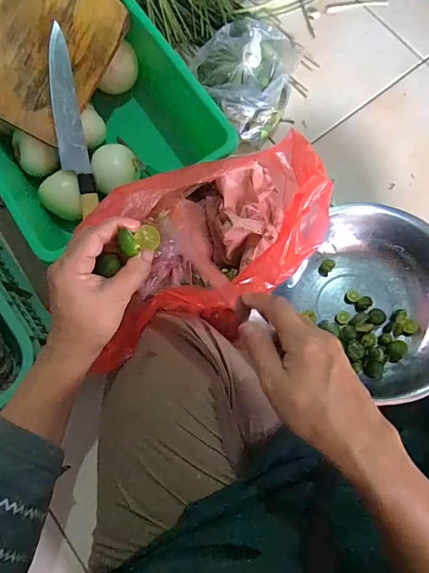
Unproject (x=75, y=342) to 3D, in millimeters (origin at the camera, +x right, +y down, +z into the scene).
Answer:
(-115, 46, 314)

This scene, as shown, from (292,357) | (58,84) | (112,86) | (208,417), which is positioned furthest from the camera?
(112,86)

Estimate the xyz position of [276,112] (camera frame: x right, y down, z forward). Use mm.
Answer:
(97, -270, 586)

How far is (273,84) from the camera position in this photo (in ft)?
1.84

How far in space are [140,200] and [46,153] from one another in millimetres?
275

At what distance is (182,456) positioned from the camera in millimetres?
394

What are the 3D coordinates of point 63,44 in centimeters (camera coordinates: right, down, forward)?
(-20.8, -33.3, 52.0)

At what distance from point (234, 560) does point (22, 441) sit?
21.6 cm

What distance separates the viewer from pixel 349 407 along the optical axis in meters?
0.26

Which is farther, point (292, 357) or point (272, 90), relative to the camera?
point (272, 90)

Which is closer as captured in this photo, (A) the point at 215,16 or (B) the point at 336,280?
(B) the point at 336,280

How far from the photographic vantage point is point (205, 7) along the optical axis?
64.6cm

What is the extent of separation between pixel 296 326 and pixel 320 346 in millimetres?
23

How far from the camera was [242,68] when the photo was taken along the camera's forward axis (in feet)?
1.84

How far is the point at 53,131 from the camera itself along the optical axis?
1.737ft

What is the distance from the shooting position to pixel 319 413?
0.26m

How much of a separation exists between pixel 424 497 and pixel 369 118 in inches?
22.61

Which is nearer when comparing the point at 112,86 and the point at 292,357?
the point at 292,357

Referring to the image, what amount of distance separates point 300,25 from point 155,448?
2.343 ft

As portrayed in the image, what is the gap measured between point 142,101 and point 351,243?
415 mm

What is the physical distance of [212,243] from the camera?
1.656ft

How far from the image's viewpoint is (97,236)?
31.9 cm

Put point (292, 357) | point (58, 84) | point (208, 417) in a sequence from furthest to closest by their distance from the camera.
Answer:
point (58, 84) > point (208, 417) > point (292, 357)
